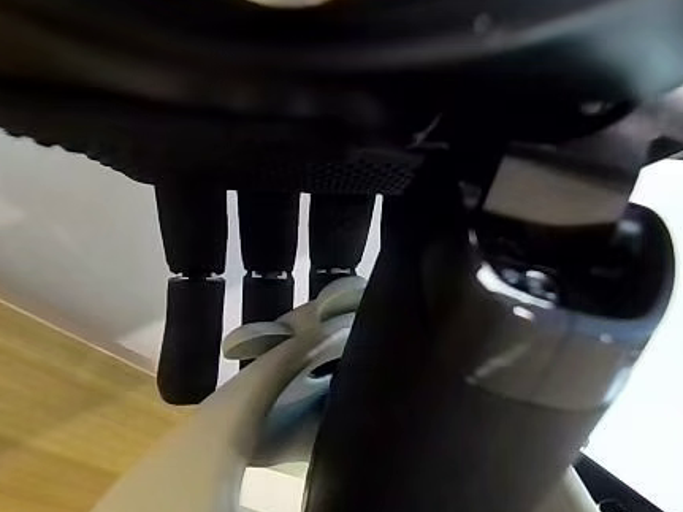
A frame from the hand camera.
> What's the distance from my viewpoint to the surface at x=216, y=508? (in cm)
7.5 cm
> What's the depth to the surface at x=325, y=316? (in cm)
11.3 cm
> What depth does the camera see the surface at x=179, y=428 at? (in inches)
3.7 in
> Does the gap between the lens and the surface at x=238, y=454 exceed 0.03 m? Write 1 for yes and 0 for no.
1
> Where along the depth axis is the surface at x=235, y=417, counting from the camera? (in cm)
8.7 cm
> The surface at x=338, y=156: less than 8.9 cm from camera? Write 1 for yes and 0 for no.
1
